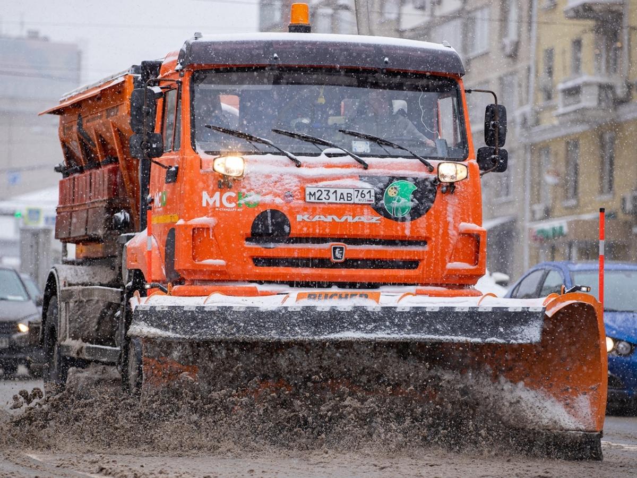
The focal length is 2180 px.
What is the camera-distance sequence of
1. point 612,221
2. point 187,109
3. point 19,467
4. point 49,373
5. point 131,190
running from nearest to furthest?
point 19,467, point 187,109, point 131,190, point 49,373, point 612,221

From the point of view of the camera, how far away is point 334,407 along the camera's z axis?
537 inches

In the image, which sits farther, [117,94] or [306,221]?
[117,94]

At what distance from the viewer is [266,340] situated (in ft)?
42.8

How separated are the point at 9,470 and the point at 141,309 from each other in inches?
55.4

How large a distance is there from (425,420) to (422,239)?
1.77 metres

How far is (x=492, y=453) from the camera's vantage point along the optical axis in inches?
534

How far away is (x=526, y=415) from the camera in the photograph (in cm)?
1366

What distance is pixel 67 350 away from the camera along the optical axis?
20209mm

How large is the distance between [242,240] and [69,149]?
25.5 feet

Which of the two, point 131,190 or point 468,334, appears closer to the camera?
point 468,334

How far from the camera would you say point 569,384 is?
534 inches

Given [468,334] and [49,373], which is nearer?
[468,334]

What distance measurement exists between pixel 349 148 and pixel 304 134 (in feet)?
1.07

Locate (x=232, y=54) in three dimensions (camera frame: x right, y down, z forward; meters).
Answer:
(-0.60, -1.28, 15.19)

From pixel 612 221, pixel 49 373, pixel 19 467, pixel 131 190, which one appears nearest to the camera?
pixel 19 467

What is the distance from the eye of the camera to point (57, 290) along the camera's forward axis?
68.1 ft

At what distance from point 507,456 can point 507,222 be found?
5928 cm

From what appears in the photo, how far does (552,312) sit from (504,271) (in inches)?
2453

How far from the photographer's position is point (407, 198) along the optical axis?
14951 millimetres

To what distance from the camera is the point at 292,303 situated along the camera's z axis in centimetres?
1329

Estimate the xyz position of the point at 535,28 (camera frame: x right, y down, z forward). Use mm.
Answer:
(6929, -6709, 69536)

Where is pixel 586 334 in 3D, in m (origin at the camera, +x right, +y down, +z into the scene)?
(1.65, 0.59, 13.43)
